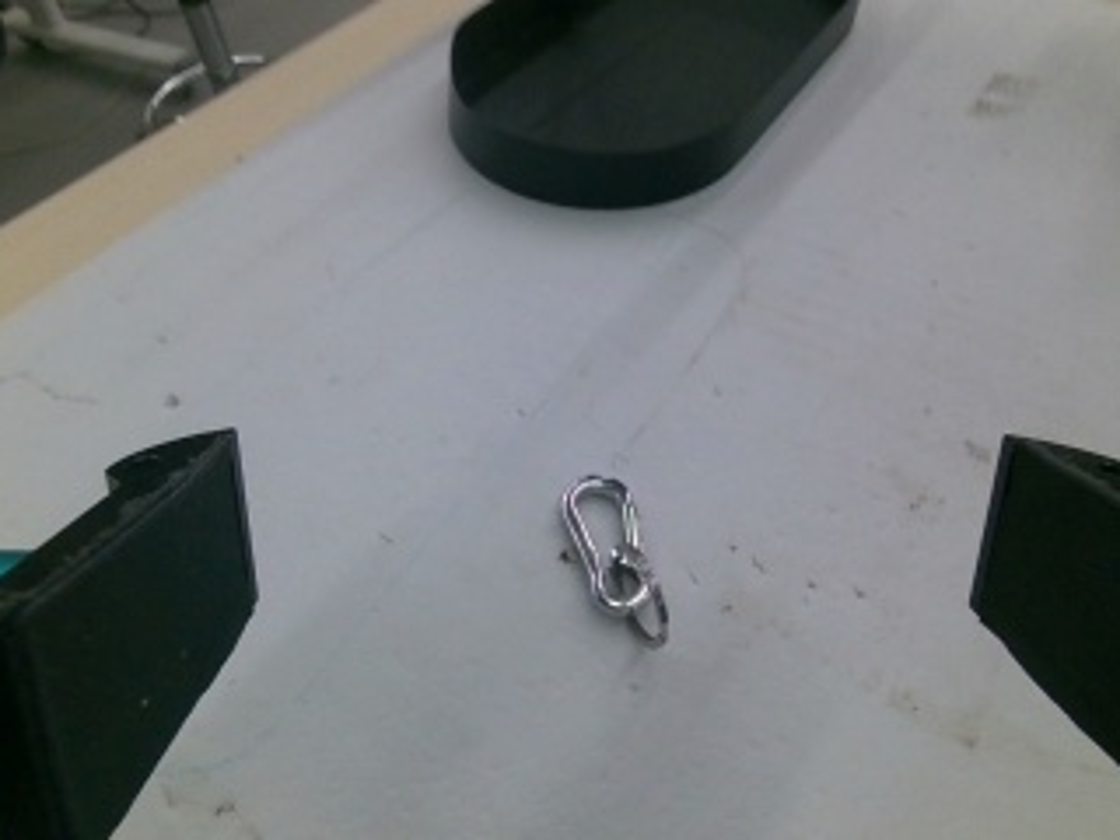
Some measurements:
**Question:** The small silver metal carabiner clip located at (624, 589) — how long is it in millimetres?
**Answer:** About 55 mm

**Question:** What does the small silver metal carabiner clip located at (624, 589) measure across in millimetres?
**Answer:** About 17 mm

